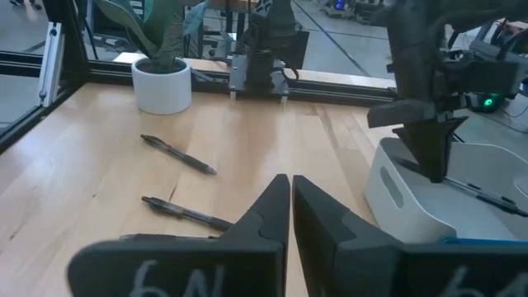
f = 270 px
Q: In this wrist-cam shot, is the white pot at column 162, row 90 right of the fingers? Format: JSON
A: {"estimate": false}
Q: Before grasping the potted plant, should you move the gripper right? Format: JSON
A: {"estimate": false}
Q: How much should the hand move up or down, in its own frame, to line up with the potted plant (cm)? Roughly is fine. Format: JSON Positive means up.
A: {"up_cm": 8}
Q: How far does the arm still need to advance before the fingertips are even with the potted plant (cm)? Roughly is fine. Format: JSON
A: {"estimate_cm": 34}
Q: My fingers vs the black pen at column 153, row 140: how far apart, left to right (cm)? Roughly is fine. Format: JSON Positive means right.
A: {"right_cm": -18}
